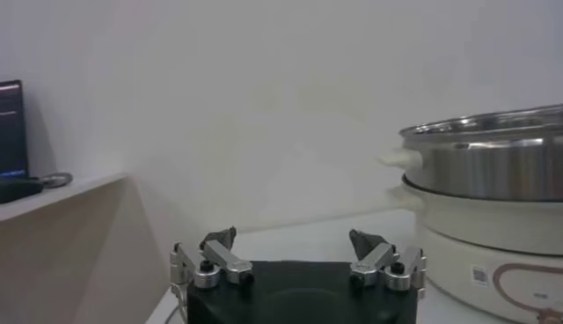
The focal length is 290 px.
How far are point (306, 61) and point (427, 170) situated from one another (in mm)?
431

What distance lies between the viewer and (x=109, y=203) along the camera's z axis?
0.757 meters

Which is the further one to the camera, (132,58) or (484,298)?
(132,58)

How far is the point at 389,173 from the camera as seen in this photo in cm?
72.9

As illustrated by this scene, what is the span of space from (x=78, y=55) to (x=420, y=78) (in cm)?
83.1

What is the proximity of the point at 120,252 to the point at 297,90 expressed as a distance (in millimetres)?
639

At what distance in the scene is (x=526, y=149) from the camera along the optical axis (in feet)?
0.888

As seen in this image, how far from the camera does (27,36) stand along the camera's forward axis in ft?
2.278

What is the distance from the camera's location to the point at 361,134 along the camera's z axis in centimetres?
71.4

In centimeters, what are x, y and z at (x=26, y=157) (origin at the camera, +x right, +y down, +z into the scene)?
(-62.1, -1.5, 69.5)

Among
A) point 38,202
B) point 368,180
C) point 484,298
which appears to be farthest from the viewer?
point 368,180

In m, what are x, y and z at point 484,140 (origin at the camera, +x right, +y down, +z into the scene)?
(0.207, -0.023, 0.295)

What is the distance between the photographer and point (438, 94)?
695 mm

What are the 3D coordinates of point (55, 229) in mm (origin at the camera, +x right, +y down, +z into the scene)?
(-612, 178, 772)

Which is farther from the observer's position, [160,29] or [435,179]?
[160,29]

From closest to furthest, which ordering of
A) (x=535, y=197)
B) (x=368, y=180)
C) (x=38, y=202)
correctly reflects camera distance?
(x=535, y=197), (x=38, y=202), (x=368, y=180)

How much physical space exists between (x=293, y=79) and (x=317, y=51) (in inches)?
3.38

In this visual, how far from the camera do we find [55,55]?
700mm

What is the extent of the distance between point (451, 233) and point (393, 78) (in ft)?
1.479

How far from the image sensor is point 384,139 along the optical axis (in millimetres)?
715

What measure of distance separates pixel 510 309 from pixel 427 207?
0.134 m

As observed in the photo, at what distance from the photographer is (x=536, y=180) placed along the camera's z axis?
271 mm

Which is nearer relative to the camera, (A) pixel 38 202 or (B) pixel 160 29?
(A) pixel 38 202
